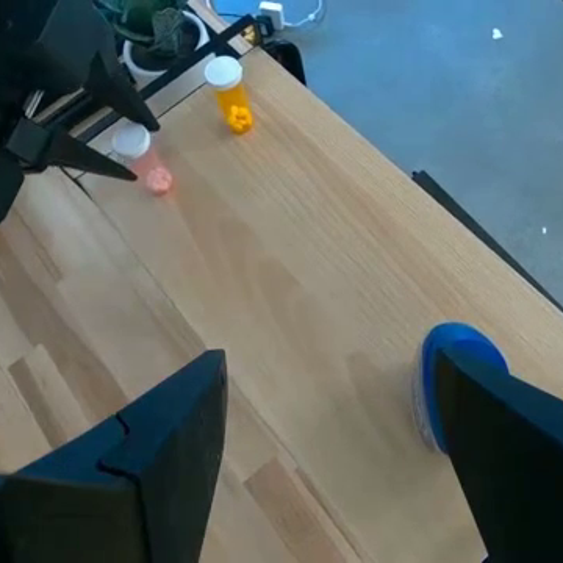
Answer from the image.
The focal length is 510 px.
Fingertips: closer than 10 centimeters to the small orange-yellow medicine bottle located at x=222, y=71?
no
